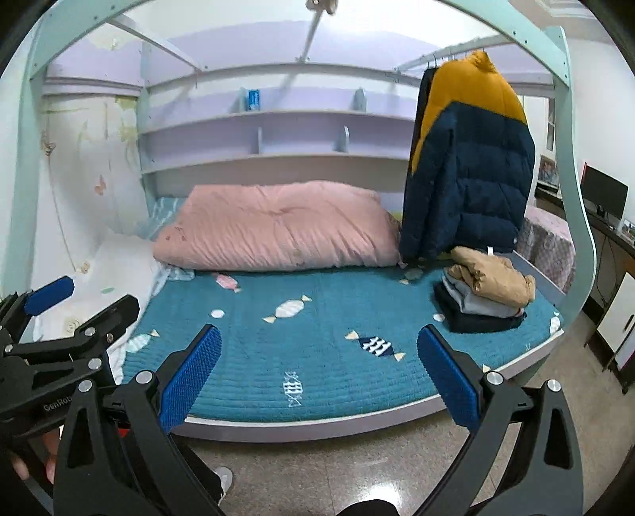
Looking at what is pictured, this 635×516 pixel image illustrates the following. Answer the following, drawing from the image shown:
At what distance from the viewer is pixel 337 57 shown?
104.2 cm

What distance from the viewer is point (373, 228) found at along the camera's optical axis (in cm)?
90.5

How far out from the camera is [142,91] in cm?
90.5

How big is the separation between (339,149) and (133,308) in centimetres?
134.7

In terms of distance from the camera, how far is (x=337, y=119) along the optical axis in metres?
1.20

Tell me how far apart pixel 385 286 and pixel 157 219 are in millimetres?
1250

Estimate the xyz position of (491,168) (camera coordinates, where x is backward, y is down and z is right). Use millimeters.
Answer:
(-676, -328, 630)

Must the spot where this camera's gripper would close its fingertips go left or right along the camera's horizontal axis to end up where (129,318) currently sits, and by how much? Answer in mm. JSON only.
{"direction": "left", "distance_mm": 119}

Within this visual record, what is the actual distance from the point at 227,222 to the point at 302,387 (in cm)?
66.6

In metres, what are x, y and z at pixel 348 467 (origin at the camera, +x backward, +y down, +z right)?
(-0.641, 0.745, 0.114)

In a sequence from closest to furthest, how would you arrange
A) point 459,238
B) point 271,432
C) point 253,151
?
point 271,432 → point 459,238 → point 253,151

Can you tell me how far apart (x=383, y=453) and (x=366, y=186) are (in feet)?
4.49

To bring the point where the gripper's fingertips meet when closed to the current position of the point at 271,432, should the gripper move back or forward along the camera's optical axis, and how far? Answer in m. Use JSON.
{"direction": "forward", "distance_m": 0.343}

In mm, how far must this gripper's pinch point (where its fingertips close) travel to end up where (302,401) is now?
465

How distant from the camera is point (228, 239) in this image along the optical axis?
87.0cm

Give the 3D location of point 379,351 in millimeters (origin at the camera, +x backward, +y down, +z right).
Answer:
(-619, 250, 170)

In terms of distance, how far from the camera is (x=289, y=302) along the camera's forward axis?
2.643 ft

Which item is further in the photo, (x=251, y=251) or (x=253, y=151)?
(x=253, y=151)

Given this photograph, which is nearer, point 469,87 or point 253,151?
point 469,87

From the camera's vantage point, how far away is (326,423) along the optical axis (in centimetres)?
47.4

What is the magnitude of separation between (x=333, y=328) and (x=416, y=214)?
44.3cm

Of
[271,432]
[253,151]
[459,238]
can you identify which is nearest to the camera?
[271,432]

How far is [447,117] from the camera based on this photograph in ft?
1.80

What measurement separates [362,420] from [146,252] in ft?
3.19

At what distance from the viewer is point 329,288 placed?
870 millimetres

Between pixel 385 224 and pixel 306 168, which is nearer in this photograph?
pixel 385 224

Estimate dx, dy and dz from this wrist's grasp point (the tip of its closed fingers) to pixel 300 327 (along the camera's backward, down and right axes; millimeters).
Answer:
(-578, 164, -49)
